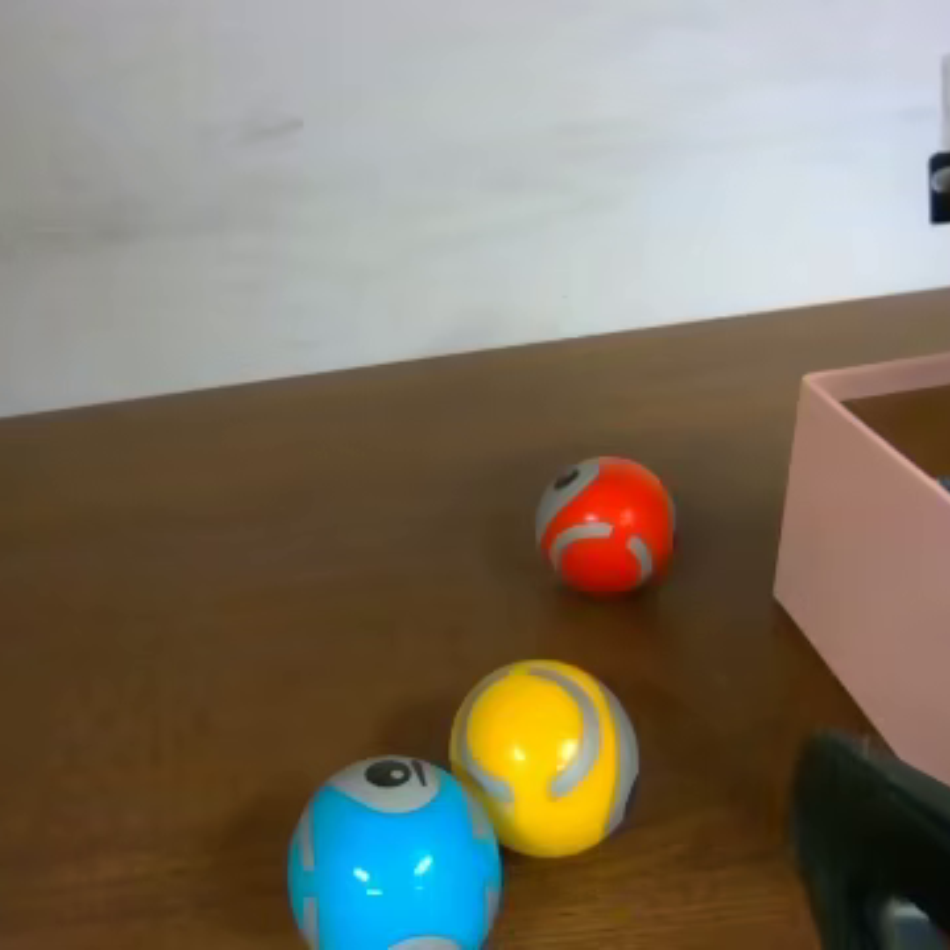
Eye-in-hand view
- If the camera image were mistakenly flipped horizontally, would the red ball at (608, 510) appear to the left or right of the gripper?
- Left.
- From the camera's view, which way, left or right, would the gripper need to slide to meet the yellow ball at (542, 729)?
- Right.
